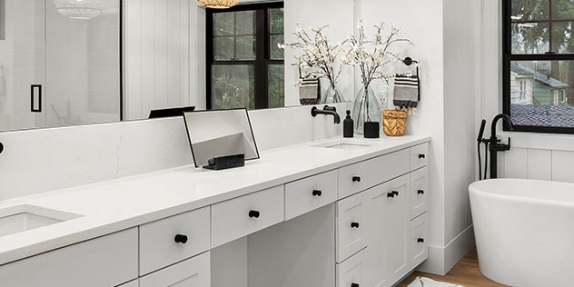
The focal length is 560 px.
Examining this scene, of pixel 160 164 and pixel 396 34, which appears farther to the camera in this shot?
pixel 396 34

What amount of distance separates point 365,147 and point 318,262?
798 millimetres

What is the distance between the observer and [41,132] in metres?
2.07

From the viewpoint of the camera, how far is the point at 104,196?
2002 millimetres

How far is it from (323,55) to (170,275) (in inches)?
82.8

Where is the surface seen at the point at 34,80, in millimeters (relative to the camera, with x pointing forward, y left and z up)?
(2030, 847, 221)

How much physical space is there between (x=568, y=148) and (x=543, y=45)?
2.58ft

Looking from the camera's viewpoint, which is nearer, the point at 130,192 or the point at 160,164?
the point at 130,192

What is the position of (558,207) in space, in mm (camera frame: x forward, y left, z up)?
(3160, -1579, -376)

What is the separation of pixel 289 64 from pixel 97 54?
1.37 metres

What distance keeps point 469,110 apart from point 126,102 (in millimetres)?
2611

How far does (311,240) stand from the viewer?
275 cm

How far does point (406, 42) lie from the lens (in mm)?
3710

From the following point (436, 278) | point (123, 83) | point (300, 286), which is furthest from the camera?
point (436, 278)

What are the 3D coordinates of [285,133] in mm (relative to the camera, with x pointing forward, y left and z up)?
(3348, -1, 65)

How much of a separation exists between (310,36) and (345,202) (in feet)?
4.05

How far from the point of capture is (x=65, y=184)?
2153 millimetres

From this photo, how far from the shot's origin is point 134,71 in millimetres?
2411

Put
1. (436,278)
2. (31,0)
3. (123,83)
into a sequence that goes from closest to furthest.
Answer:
(31,0) → (123,83) → (436,278)

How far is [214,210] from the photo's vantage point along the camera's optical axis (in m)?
2.02

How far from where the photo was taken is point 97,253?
162 cm

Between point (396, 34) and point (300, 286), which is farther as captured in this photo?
point (396, 34)

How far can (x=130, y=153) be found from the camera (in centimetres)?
239
